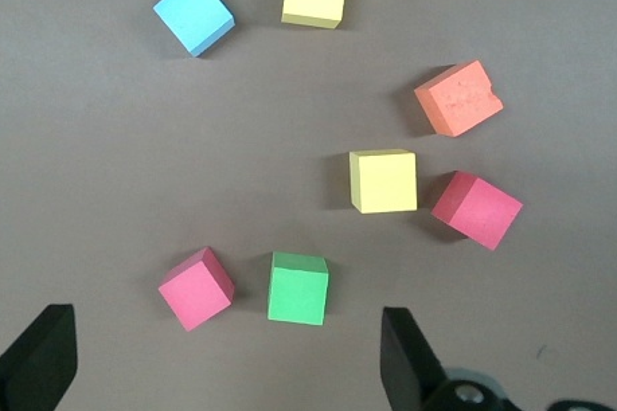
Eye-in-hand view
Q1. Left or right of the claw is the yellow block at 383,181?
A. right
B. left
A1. A. right

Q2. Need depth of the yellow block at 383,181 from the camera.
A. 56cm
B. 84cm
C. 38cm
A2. A. 56cm

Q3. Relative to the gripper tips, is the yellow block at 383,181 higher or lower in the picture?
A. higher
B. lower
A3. A. higher

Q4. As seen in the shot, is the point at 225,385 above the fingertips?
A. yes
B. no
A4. B. no

